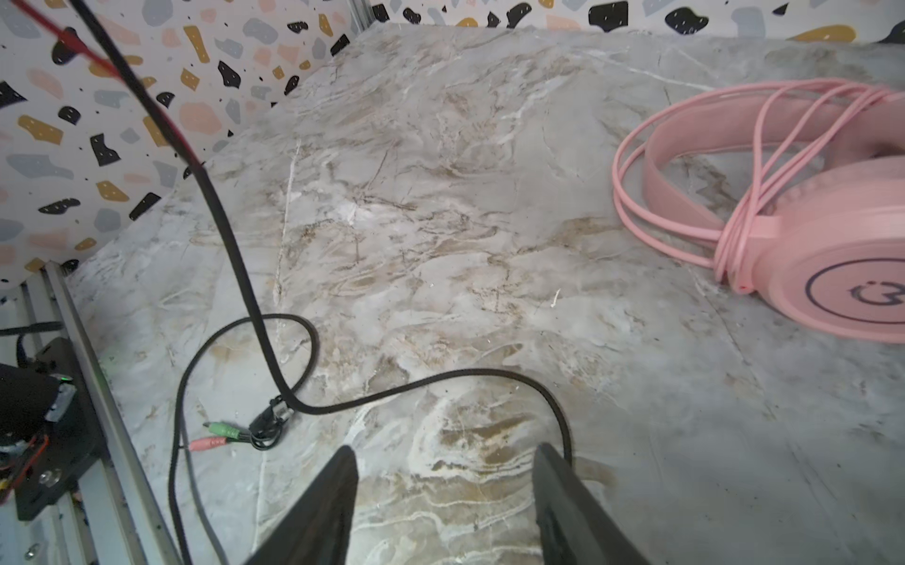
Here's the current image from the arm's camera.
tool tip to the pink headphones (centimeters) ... 21.8
